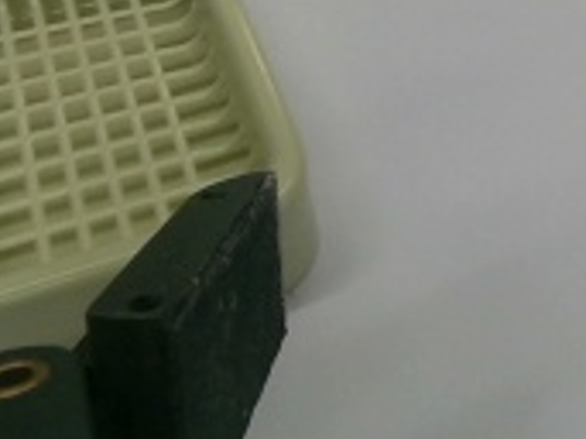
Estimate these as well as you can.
Tell me the distance from the camera to pixel (x=371, y=66). (Unit: inches)
approx. 9.0 inches
Pixel (x=49, y=217) and pixel (x=327, y=118): which one is nearer to the camera?
pixel (x=49, y=217)
what is distance of pixel (x=131, y=214) to the camera
(Unit: inches)
approx. 7.3 inches
What's the camera's distance to the pale green soap dish at pixel (x=77, y=101) (inches)?
approx. 8.1 inches
